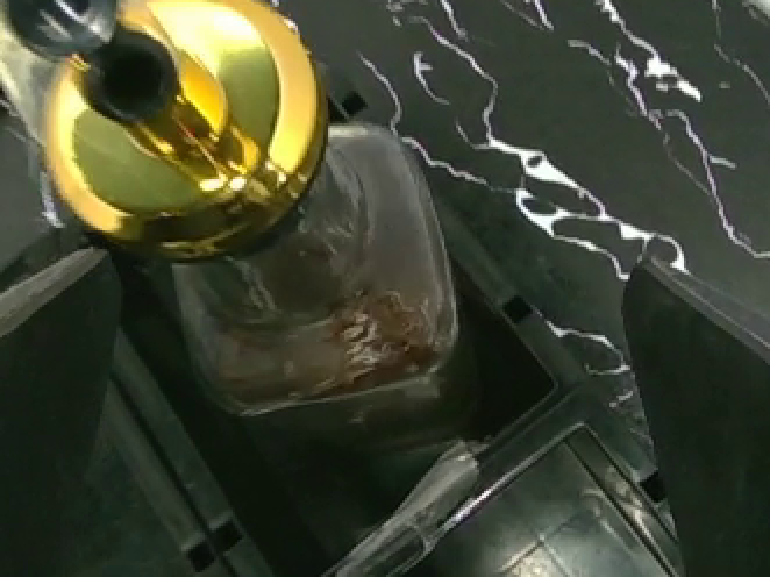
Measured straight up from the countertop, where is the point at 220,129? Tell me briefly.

Its height is 26.5 centimetres.

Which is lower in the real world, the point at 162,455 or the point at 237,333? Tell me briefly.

The point at 162,455 is lower.

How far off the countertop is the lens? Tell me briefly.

The camera is at 36.2 centimetres.

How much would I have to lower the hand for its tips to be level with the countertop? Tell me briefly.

I'd estimate 21.7 centimetres.

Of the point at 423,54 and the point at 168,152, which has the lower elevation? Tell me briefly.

The point at 423,54 is lower.

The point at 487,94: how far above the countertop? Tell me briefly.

It's 0.0 centimetres up.

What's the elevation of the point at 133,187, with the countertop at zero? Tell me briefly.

Its height is 26.1 centimetres.

